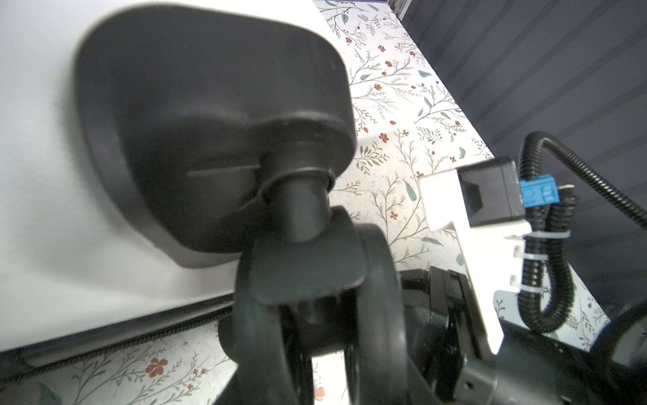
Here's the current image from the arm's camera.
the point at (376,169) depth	33.6 cm
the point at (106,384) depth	18.0 cm
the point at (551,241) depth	13.0 cm
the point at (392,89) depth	41.6 cm
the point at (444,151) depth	38.9 cm
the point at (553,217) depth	12.4 cm
